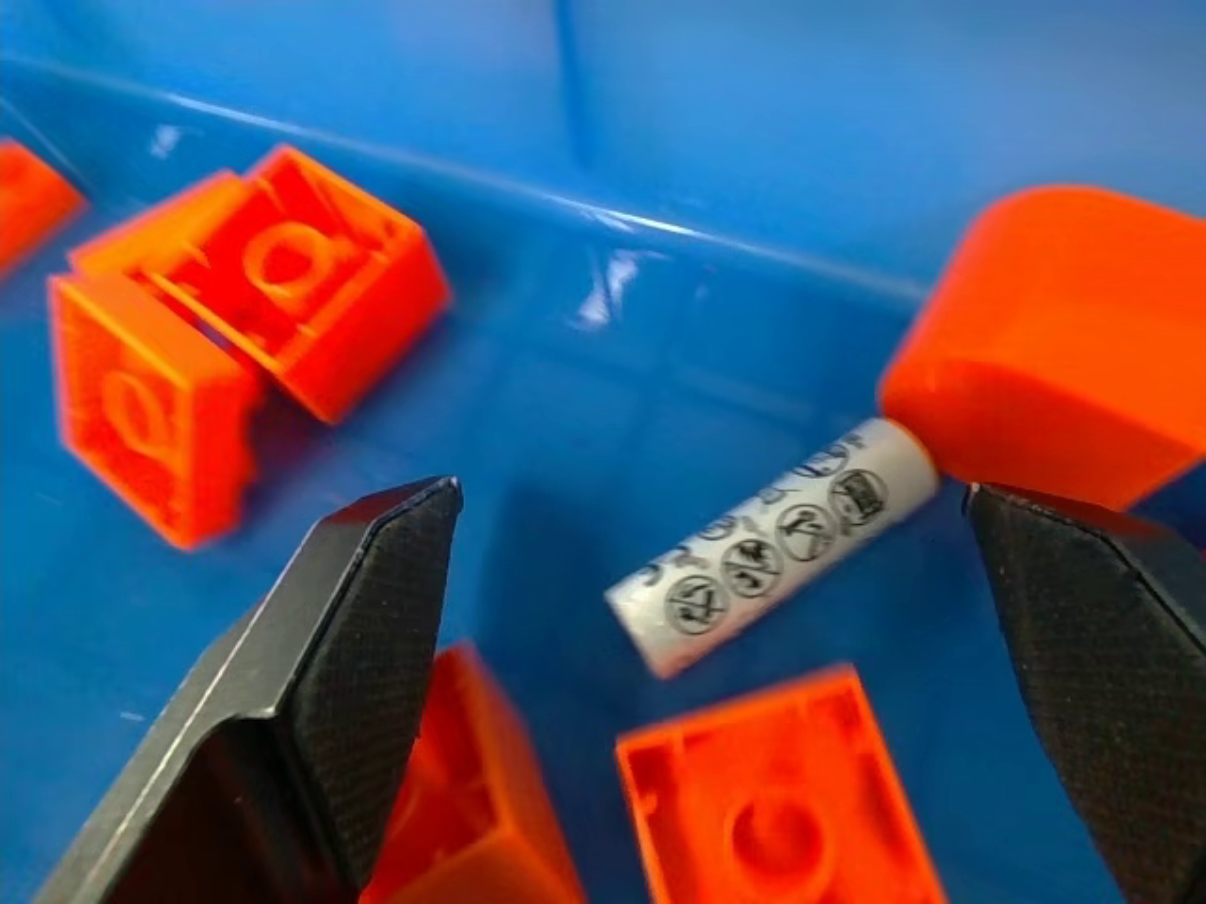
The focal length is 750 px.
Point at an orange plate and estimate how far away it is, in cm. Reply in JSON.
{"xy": [764, 795], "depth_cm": 8.4}
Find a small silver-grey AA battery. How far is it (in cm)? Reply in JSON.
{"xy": [701, 592], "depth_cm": 9.9}
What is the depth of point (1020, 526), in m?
0.084
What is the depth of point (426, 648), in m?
0.083
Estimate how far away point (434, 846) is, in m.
0.083
